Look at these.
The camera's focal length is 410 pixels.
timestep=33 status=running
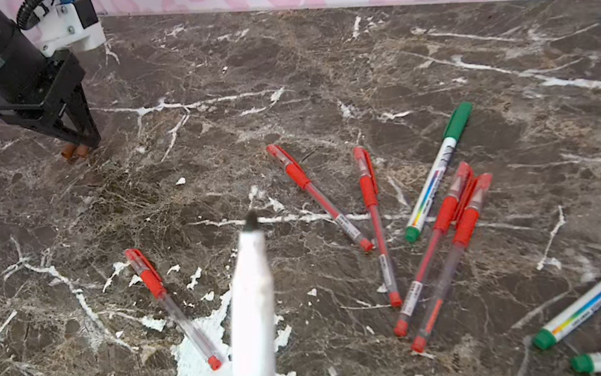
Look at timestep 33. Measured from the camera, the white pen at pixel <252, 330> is 8.3 centimeters away.
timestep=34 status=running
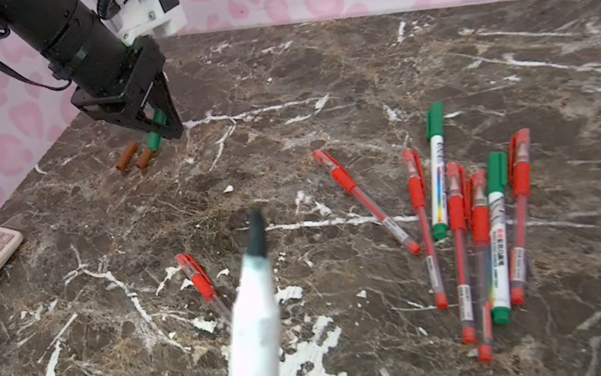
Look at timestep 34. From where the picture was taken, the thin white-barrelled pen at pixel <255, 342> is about 6.7 centimeters away.
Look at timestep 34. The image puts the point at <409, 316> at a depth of 30.0 centimeters.
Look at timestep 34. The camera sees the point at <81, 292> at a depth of 40.1 centimeters.
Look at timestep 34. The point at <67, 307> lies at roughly 39.2 centimeters from the camera.
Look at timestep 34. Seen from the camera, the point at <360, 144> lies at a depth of 42.9 centimeters.
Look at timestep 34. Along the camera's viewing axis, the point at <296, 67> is 55.1 centimeters out.
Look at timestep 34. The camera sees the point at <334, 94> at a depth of 49.4 centimeters.
